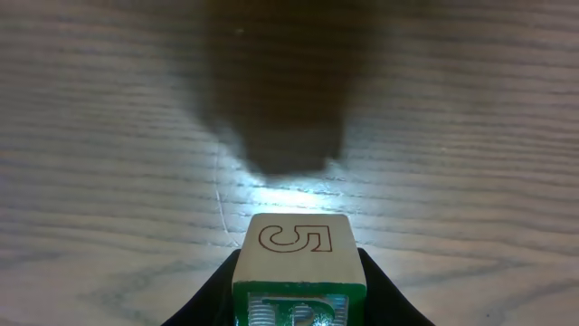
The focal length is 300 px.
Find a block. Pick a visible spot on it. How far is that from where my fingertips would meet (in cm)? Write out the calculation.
Where the fingertips would meet: pixel (288, 267), depth ~ 9.5 cm
Block: pixel (298, 285), depth ~ 7.1 cm
Ahead = object depth - fingertip depth = 7.1 - 9.5 = -2.4 cm
Right of the fingertips ~ 0.3 cm
Down from the fingertips ~ -0.4 cm
Total distance = sqrt(ahead**2 + right**2 + down**2) = sqrt((-2.4)**2 + 0.3**2 + (-0.4)**2) = 2.5 cm
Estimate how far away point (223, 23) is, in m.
0.09
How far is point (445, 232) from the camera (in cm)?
13.4
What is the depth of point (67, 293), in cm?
15.0
